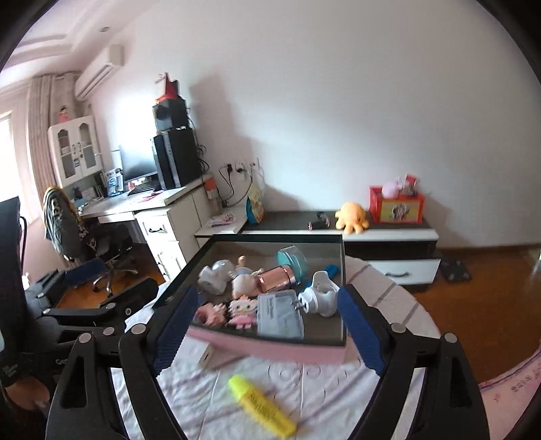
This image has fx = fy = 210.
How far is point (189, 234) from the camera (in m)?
1.239
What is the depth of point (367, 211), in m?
1.267
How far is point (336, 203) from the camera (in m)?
1.352
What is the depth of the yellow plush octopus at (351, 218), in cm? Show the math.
True size: about 16.5 cm
Endpoints: (350, 201), (352, 231)
Apparent size = sqrt((352 - 350)^2 + (231 - 201)^2) = 30 px
Distance from the camera = focal length * true size / apparent size = 210 * 16.5 / 30 = 115.5 cm
